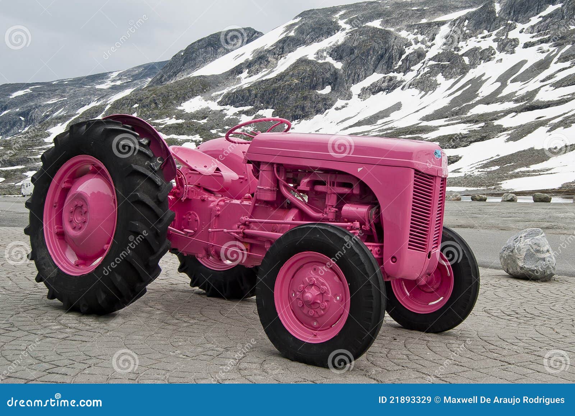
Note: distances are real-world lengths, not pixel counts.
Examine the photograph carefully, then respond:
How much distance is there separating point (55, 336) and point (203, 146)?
3011 millimetres

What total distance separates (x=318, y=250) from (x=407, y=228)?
0.70 metres

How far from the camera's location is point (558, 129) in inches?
2203

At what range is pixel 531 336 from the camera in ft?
14.6

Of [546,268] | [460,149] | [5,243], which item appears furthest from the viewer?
[460,149]

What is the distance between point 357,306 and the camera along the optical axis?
10.8 feet

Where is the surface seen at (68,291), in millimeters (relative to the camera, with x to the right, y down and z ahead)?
(-1909, 727, 4508)

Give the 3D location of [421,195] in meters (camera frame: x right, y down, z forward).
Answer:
(1.00, -0.09, 3.84)

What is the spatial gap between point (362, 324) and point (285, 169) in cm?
158

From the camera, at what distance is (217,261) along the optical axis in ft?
18.7

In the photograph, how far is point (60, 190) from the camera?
4.96m

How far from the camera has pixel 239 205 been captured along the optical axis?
15.3 ft

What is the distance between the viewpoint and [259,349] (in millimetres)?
3764

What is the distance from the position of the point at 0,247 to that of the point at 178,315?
218 inches

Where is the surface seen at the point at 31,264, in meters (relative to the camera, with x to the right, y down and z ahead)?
(-3.52, 0.77, 7.11)

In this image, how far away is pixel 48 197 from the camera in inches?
195

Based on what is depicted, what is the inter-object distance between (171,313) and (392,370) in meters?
2.27

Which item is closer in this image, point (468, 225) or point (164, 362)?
point (164, 362)

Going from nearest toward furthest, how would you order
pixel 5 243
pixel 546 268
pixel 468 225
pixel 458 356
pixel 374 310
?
1. pixel 374 310
2. pixel 458 356
3. pixel 546 268
4. pixel 5 243
5. pixel 468 225

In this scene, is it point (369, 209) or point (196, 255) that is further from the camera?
point (196, 255)

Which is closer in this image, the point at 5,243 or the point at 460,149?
the point at 5,243

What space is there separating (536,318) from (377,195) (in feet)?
8.43

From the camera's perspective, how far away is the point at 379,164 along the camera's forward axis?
378cm
